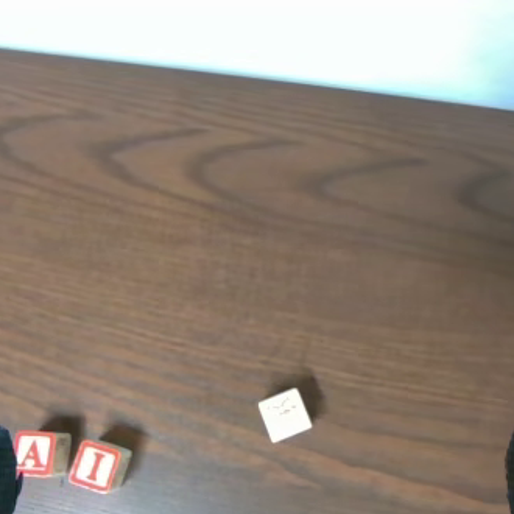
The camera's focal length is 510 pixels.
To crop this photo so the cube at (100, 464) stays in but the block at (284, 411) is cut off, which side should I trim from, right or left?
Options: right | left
right

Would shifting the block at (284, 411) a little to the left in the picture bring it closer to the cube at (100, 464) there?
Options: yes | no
yes

